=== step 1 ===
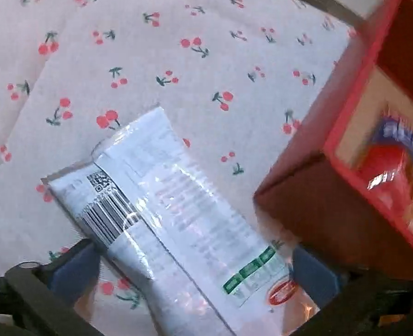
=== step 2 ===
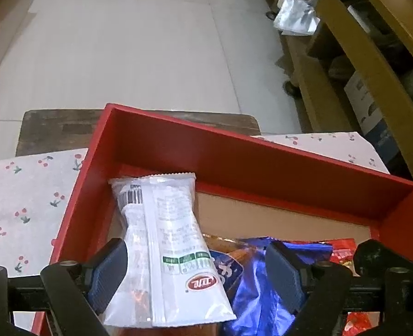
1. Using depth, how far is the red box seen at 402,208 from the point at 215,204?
17.8 centimetres.
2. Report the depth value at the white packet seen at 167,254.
21.0 centimetres.
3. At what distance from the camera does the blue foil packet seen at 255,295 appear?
23.2 centimetres.
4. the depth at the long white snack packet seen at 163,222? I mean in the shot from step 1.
14.2 centimetres.
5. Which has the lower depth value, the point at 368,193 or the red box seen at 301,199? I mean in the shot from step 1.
The point at 368,193.
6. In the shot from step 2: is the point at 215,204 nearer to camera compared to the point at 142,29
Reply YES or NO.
YES.
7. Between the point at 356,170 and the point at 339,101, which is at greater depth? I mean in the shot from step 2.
The point at 339,101.
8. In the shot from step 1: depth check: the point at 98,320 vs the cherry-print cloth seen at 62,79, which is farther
The cherry-print cloth seen at 62,79.
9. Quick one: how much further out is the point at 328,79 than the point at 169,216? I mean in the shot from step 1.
8.8 centimetres.
